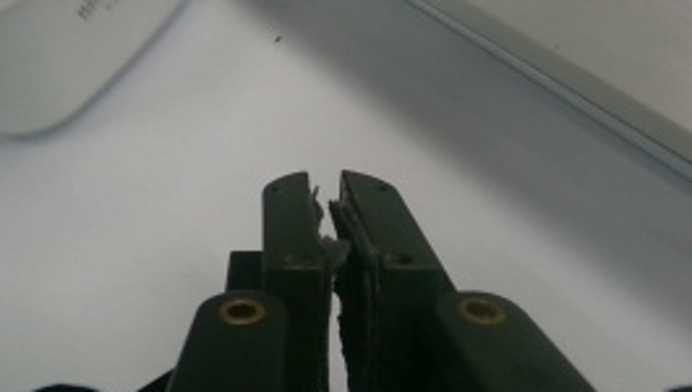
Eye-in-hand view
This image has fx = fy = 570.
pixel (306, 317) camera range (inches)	3.1
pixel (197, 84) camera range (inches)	7.6
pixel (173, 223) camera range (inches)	6.6
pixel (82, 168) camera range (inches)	6.9
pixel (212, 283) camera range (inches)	6.3
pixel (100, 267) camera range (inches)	6.3
